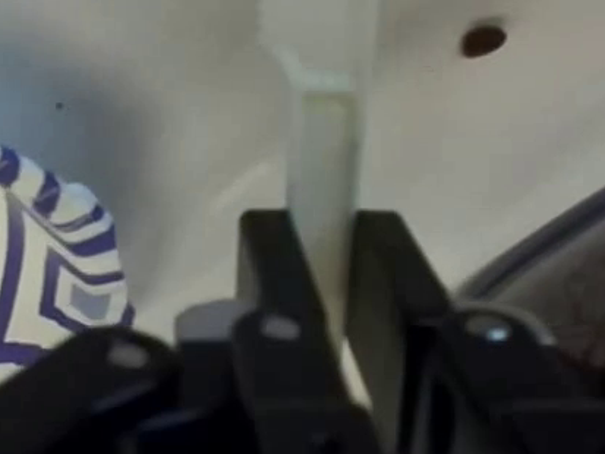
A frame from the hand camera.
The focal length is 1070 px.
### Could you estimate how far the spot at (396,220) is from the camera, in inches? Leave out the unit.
6.6

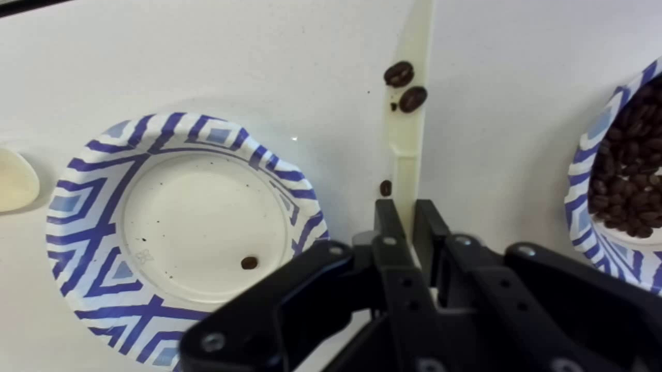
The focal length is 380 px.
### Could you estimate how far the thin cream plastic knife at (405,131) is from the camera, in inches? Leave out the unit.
5.7

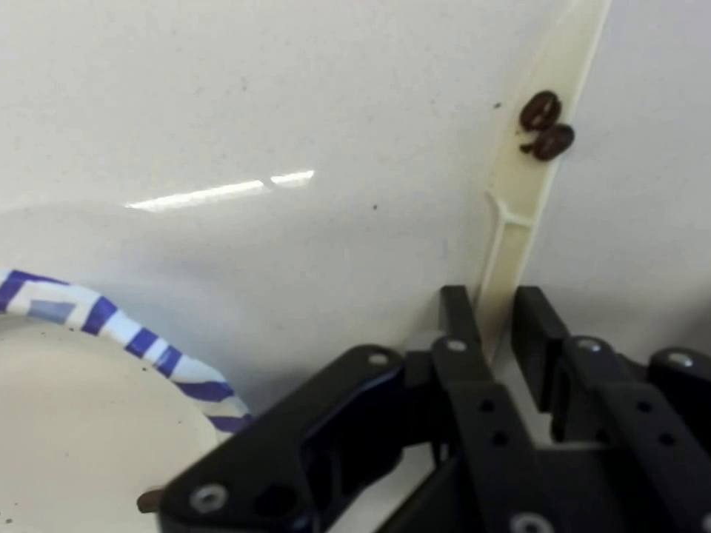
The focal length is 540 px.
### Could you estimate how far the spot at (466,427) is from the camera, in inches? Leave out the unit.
3.5

